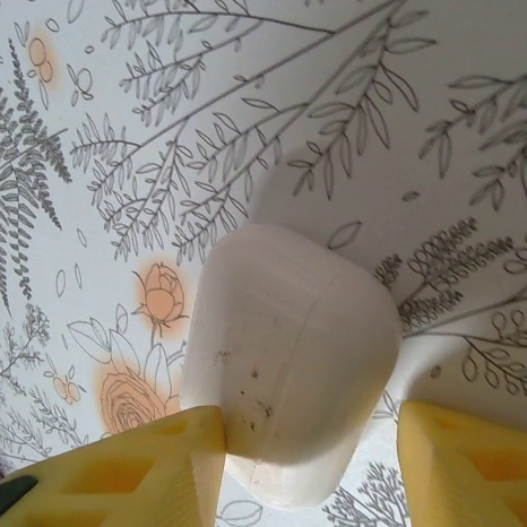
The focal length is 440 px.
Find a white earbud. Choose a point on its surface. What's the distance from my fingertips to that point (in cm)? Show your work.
Where the fingertips would meet: at (311, 423), depth ≈ 9.3 cm
White earbud: at (292, 346), depth ≈ 8.0 cm
Ahead = object depth − fingertip depth = 8.0 − 9.3 = -1.3 cm
Right of the fingertips ≈ -0.4 cm
Down from the fingertips ≈ -1.9 cm
Straight-line distance = √(ahead² + right² + down²) = √((-1.3)² + (-0.4)² + (-1.9)²) = 2.3 cm
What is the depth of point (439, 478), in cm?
6.8
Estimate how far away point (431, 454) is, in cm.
7.2
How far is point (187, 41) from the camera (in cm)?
10.1
